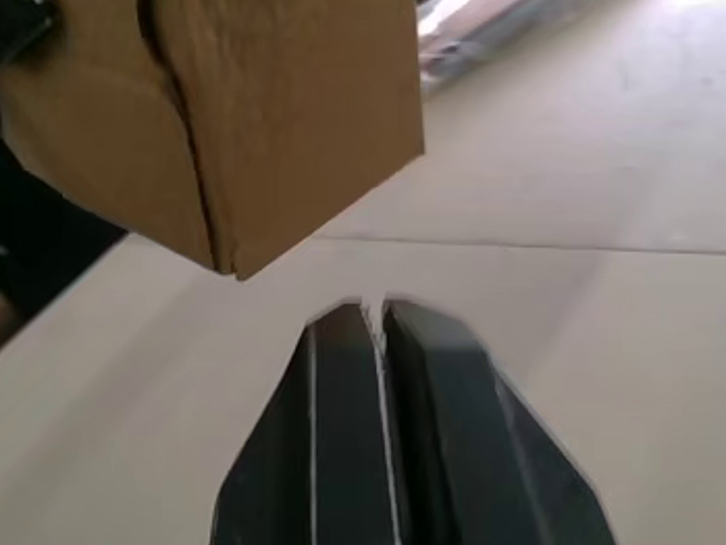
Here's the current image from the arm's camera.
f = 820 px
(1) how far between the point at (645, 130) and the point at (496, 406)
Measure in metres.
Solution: It comes to 0.369 metres.
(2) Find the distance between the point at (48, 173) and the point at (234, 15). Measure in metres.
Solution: That's roughly 0.092 metres.
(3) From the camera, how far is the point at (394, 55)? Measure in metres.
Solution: 0.159 metres or so.
